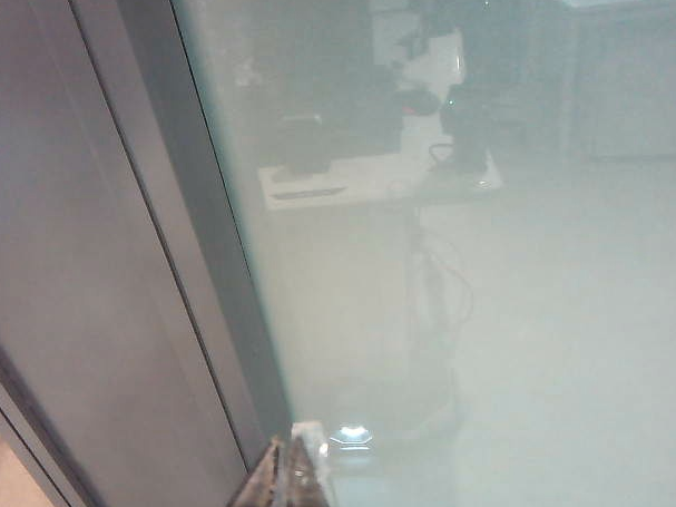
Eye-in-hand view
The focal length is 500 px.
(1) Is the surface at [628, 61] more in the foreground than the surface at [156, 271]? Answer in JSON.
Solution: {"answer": true}
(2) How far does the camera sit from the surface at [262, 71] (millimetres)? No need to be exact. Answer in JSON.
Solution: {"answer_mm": 347}
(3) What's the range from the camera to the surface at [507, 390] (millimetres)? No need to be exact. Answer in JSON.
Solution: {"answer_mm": 469}
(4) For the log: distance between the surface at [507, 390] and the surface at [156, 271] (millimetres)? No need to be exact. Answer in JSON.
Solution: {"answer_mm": 325}
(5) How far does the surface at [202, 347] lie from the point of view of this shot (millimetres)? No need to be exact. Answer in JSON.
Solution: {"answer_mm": 428}
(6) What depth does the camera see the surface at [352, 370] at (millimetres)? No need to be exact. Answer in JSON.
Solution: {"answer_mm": 493}
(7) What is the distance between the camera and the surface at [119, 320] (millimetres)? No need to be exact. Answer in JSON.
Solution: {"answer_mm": 434}
